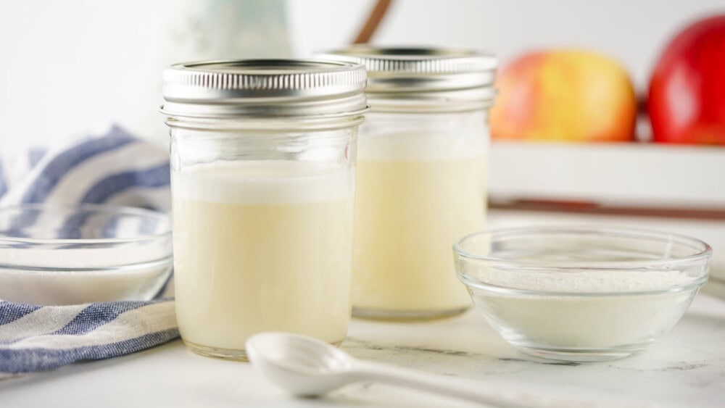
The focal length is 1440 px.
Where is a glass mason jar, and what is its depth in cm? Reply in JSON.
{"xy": [262, 197], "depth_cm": 50.2}
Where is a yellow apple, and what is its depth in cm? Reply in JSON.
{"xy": [563, 98], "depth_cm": 79.6}
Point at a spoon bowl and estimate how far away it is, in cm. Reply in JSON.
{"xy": [299, 362], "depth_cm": 48.6}
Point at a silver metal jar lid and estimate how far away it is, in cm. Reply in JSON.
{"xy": [264, 88], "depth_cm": 49.3}
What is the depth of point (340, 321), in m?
0.53
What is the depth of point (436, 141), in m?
0.57
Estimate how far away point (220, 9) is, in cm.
78.0
